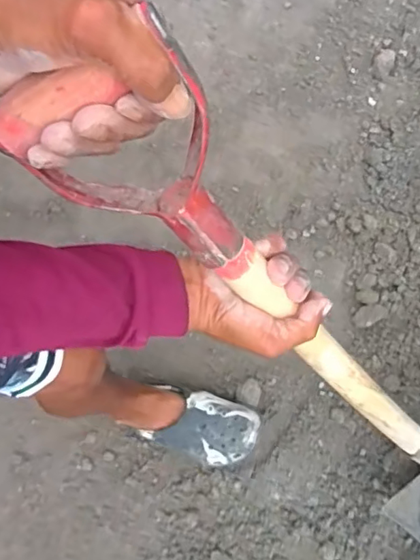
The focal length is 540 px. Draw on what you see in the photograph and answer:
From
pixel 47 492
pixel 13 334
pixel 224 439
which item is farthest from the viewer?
pixel 47 492

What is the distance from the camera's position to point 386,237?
99.7 centimetres

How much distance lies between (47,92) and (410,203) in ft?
2.836

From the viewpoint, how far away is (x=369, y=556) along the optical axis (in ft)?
3.013

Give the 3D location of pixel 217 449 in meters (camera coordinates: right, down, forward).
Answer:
(0.014, 0.287, 0.926)

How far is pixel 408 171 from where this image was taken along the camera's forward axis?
1.016 meters

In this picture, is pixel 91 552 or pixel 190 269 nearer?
pixel 190 269

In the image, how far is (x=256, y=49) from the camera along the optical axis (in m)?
1.147

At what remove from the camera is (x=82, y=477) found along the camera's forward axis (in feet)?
3.322

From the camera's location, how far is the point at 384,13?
1126mm

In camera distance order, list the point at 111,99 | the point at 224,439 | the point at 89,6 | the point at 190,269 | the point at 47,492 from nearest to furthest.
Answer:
1. the point at 89,6
2. the point at 111,99
3. the point at 190,269
4. the point at 224,439
5. the point at 47,492

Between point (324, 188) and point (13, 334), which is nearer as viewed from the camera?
point (13, 334)

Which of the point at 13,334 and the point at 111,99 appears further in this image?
the point at 13,334

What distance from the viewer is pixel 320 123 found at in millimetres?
1104

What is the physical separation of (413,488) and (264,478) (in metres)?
0.259

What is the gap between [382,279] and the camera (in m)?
1.010

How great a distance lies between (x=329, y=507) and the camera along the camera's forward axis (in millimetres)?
945

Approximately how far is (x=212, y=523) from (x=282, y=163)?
699 millimetres

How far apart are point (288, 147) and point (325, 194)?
0.423 ft

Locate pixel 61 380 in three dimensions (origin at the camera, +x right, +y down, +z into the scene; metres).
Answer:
(-0.144, 0.097, 0.538)

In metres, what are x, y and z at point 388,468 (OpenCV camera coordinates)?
(0.304, 0.319, 0.913)

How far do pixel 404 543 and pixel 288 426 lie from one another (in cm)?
26.8

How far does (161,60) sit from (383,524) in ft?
2.978
